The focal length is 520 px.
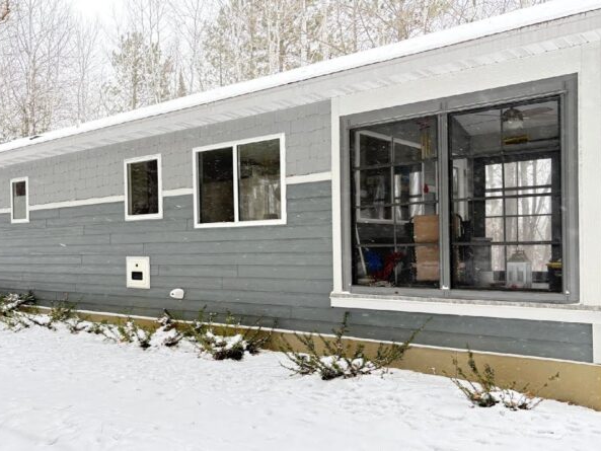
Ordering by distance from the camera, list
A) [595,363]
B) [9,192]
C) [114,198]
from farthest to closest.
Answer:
1. [9,192]
2. [114,198]
3. [595,363]

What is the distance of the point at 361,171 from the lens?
506cm

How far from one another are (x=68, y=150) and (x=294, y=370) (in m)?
5.11

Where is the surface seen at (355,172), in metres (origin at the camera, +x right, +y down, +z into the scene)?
(0.51, -0.49, 4.89)

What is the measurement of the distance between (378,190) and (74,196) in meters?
4.80

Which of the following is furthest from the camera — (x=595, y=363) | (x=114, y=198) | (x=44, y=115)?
(x=44, y=115)

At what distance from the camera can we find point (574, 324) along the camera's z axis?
3767 mm

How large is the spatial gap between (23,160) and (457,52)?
7232 mm

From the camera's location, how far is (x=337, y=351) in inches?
186

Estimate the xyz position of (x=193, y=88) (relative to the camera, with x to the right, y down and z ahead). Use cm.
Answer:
(-385, -490, 1862)

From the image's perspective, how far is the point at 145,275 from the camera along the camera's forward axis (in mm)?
6768

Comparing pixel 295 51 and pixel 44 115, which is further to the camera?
pixel 44 115

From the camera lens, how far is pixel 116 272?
23.5 feet

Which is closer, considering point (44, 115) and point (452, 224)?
point (452, 224)

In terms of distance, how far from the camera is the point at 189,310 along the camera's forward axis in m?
6.33

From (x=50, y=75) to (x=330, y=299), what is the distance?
17647 millimetres

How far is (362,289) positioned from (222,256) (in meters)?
1.92

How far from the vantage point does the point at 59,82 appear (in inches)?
761

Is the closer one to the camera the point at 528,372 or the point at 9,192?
the point at 528,372

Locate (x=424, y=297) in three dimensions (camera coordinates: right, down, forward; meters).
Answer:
(1.04, 0.61, 4.40)

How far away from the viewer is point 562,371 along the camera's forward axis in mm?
3815

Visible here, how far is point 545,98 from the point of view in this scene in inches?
154

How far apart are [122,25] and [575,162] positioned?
773 inches
